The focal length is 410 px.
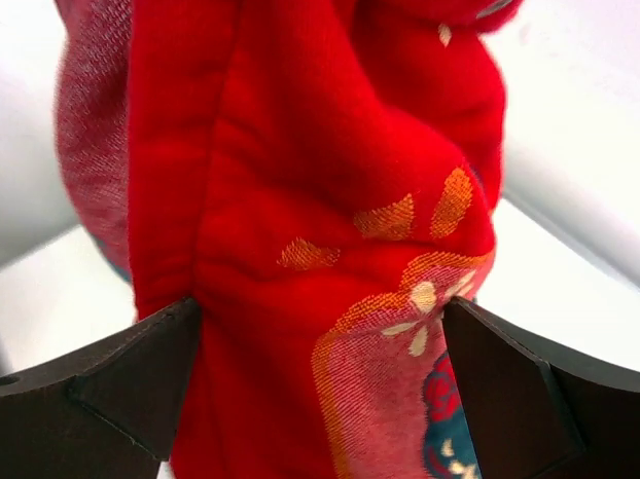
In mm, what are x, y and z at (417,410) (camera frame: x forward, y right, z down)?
(144, 35, 62)

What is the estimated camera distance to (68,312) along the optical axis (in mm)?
540

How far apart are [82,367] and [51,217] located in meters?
0.711

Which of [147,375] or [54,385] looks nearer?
[54,385]

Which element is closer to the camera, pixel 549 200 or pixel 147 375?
pixel 147 375

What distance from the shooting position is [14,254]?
649 mm

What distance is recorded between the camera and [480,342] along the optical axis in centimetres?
11.3

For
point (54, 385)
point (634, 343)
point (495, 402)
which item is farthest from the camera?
point (634, 343)

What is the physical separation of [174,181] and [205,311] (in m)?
0.048

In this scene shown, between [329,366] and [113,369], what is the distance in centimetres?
6.6

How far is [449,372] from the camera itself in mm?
145

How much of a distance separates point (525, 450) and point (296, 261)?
7.7 centimetres

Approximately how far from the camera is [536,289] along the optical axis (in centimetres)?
54.7

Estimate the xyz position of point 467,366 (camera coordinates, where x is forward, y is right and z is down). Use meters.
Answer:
(0.122, 0.045, 0.039)

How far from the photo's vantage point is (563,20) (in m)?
0.468

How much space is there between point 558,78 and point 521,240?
0.222 meters

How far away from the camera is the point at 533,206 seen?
0.629 meters

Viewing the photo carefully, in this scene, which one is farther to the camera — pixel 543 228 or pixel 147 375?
pixel 543 228

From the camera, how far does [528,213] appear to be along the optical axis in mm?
621

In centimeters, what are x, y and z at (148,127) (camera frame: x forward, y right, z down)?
(11.6, -4.9, -3.2)

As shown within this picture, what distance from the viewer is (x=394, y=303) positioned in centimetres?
12.6

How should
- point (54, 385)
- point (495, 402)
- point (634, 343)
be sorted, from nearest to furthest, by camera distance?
point (54, 385), point (495, 402), point (634, 343)

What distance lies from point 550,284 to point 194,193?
56.2cm
